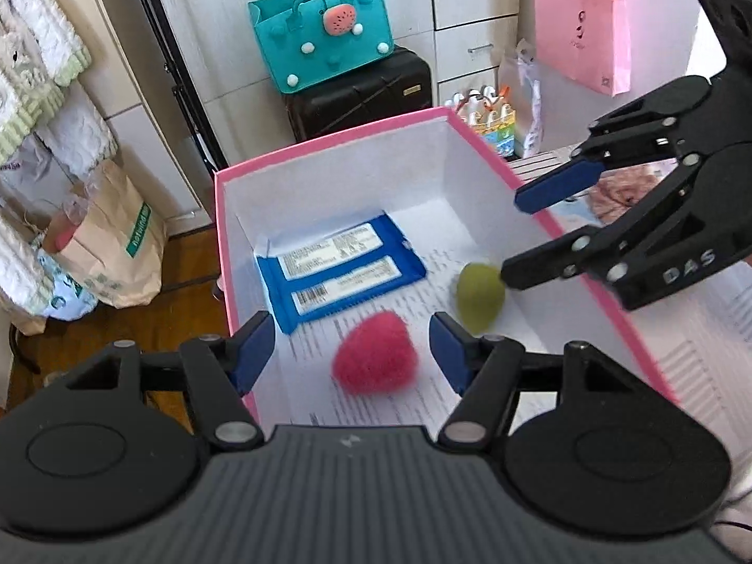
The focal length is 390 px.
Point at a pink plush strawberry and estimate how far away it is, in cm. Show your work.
Position in the image: (375, 359)
Edges: (331, 374), (413, 342)
Span in the image = √((413 - 331)² + (374 - 342)²) = 88 px
True span ≈ 6.2 cm
Depth = focal length × true span / span in the image = 390 × 6.2 / 88 = 27.5 cm
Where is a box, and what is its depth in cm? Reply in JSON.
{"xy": [336, 152], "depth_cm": 31.6}
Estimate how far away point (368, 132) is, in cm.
31.3
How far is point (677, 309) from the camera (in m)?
0.263
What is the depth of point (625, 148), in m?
0.163
